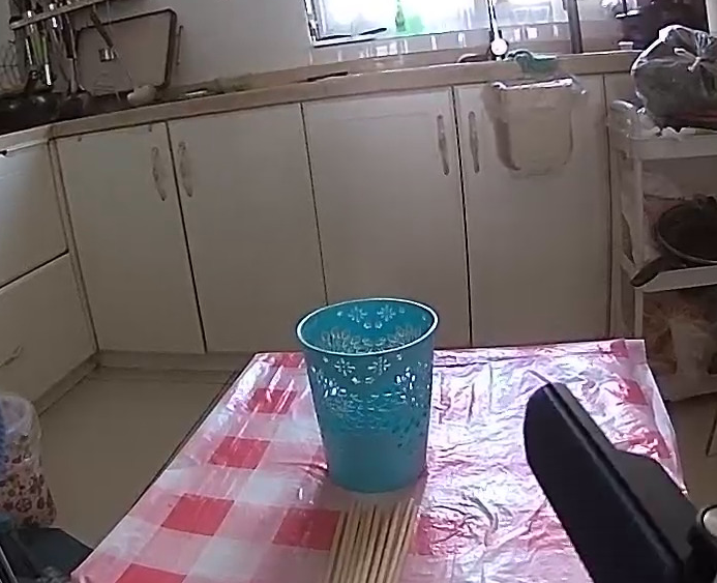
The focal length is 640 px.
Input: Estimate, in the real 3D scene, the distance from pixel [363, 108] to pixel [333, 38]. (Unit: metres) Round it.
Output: 0.64
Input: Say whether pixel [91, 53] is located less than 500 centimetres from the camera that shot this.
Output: yes
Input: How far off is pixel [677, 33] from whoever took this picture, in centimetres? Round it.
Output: 112
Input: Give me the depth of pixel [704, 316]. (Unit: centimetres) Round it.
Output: 129
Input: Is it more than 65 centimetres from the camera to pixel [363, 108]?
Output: yes
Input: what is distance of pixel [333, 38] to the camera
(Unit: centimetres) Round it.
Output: 198
